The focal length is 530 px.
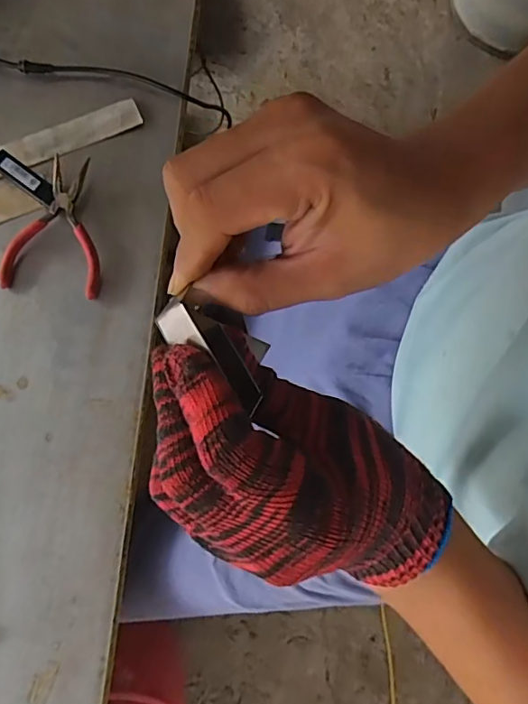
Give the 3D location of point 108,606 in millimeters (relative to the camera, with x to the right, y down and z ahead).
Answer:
(-141, 225, 496)

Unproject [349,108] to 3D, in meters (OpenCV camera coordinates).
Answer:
(0.250, -0.715, 1.509)

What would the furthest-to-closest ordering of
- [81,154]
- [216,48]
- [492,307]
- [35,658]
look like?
[216,48] → [81,154] → [35,658] → [492,307]

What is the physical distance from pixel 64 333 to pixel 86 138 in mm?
222

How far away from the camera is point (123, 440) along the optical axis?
516 millimetres

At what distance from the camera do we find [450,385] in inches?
14.34

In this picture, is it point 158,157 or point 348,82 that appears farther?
point 348,82

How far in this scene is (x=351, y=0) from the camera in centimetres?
154.7

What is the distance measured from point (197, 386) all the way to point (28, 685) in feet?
1.36

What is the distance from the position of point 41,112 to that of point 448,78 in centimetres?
135.5

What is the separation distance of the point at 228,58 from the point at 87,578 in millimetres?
1428

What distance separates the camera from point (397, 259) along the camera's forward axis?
223 mm

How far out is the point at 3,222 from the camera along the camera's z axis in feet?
1.76

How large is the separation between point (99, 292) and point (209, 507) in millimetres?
375

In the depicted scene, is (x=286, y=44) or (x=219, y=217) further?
(x=286, y=44)

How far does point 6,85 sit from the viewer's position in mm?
564

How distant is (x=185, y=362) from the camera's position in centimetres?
21.5

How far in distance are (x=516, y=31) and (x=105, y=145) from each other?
1.43m

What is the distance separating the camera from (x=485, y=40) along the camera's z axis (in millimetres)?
1560

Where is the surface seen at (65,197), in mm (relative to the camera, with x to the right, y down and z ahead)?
(-207, -161, 526)

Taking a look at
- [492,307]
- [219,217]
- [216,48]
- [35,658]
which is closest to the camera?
[219,217]

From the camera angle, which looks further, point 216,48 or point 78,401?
point 216,48

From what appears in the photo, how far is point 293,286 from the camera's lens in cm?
22.1
